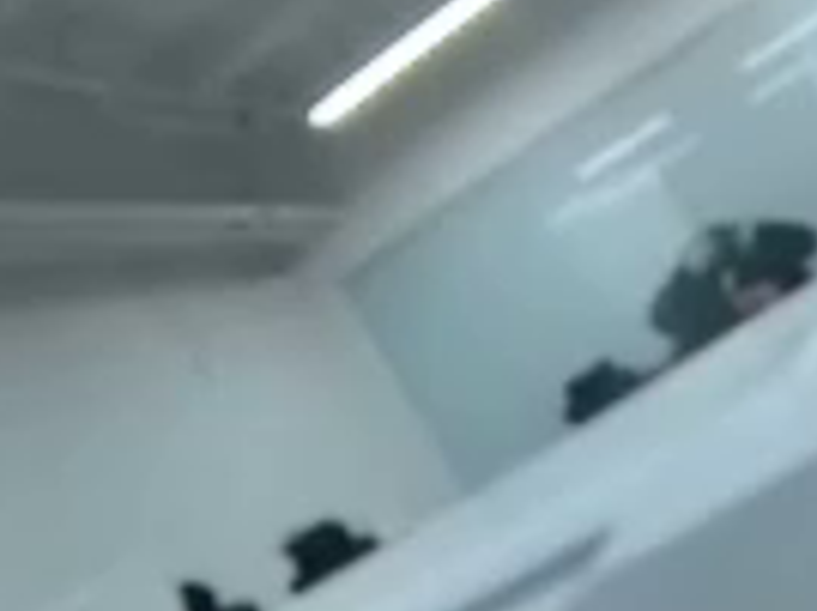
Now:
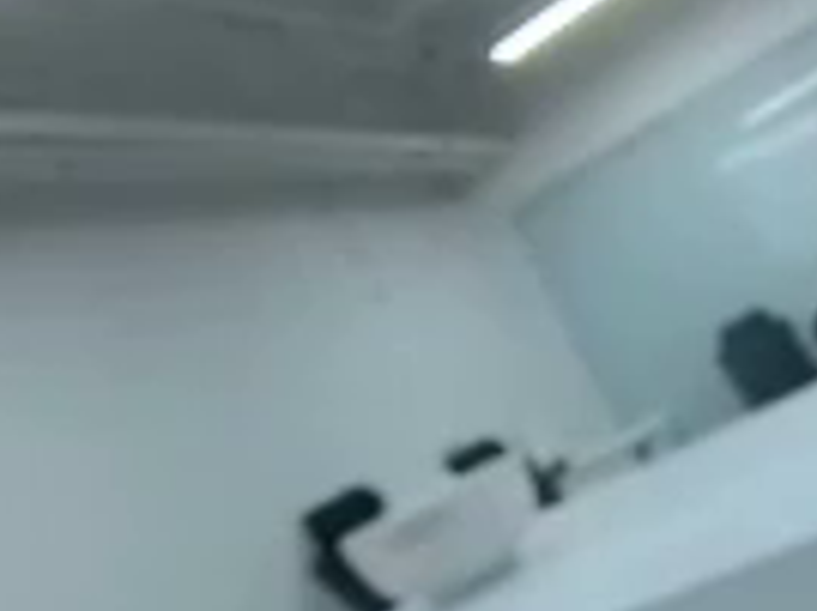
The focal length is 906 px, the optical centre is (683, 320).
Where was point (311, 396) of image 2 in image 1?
[134, 487]
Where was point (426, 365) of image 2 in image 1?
[258, 448]
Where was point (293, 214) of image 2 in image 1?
[108, 295]
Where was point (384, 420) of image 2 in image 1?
[215, 508]
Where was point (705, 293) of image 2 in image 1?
[547, 352]
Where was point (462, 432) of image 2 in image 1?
[301, 515]
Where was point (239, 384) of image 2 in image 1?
[56, 479]
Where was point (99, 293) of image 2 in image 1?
out of view
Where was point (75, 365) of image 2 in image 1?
out of view
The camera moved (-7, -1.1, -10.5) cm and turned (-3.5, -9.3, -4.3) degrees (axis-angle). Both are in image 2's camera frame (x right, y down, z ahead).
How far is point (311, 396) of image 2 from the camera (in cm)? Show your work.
Same point in image 1: (134, 487)
Lens distortion: too large to triangulate
Depth ≈ 411.0 cm
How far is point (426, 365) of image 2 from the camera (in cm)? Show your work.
Same point in image 1: (258, 448)
Lens distortion: too large to triangulate
Depth ≈ 489.5 cm
